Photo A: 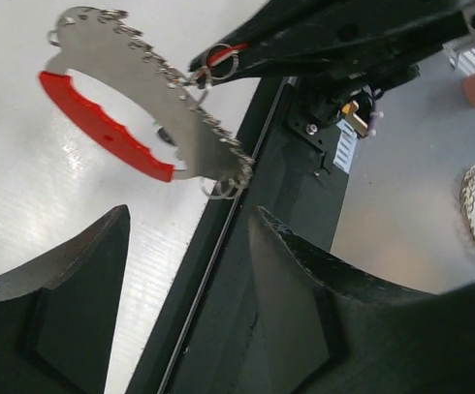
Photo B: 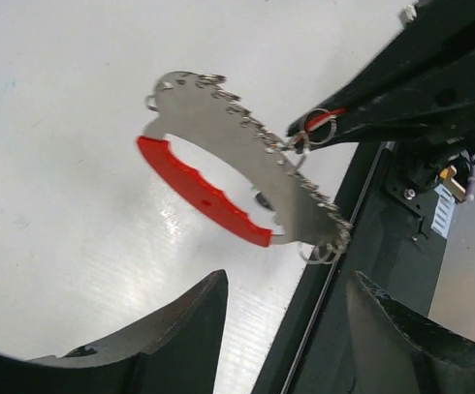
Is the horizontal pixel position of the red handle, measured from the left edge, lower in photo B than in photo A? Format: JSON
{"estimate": "no"}
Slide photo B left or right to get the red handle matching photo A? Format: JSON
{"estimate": "left"}
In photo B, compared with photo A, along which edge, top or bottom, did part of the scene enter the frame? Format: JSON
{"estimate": "top"}
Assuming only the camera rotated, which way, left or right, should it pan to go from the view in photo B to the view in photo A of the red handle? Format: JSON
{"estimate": "right"}
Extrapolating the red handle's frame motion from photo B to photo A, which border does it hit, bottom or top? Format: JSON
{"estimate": "top"}
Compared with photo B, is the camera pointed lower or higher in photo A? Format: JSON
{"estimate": "lower"}
